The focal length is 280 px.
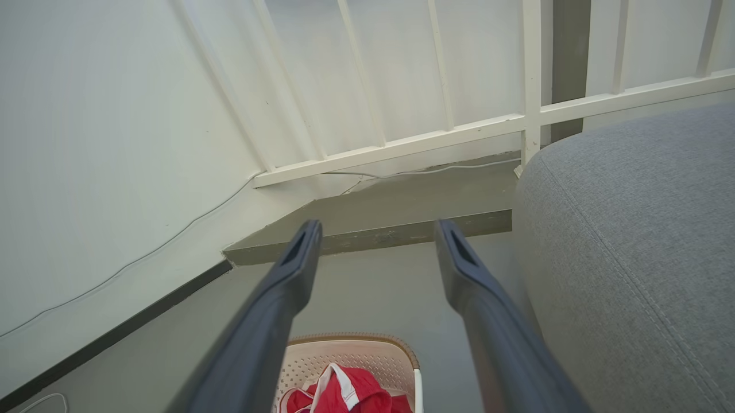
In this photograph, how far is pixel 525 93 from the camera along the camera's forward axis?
0.68 m

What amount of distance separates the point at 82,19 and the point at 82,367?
3.158ft

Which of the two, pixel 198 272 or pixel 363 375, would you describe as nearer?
pixel 363 375

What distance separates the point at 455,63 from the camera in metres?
0.74

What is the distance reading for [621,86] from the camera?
64.0 cm

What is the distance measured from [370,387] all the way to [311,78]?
0.79 meters

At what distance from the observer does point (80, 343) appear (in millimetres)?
802

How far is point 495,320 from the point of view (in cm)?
7.0

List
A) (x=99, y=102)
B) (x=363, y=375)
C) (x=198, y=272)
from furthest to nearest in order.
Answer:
(x=198, y=272), (x=99, y=102), (x=363, y=375)

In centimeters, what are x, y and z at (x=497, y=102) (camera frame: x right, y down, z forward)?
(36.8, -28.9, 78.9)

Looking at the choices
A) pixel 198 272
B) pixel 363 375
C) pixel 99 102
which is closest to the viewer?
pixel 363 375

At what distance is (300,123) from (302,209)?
0.32m

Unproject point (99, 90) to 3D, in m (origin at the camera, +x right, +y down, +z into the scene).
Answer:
(-0.659, -0.281, 0.661)

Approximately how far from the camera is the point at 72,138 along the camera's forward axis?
0.66 metres

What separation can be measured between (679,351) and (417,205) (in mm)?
682

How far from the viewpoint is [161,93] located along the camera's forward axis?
29.04 inches

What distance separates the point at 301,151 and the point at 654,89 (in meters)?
0.98

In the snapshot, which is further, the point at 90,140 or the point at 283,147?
the point at 283,147

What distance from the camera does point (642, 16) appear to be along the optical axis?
585 millimetres

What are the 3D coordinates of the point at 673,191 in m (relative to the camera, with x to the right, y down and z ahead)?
(0.288, -0.013, 0.252)

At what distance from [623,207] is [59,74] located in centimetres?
106.5

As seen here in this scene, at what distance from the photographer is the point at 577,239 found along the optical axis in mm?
292
